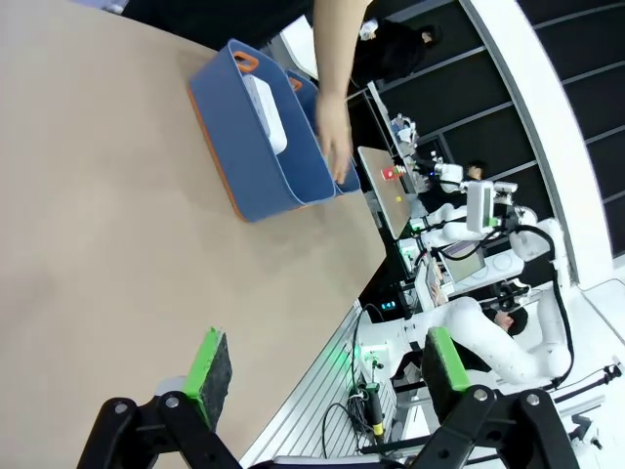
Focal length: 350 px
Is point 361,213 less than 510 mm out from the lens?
No
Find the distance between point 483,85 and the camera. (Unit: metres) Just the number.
3.372
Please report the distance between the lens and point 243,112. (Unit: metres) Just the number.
0.461
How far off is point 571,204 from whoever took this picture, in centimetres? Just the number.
310.3
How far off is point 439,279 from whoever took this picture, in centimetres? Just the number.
264.4
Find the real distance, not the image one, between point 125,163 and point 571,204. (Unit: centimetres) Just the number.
409.7
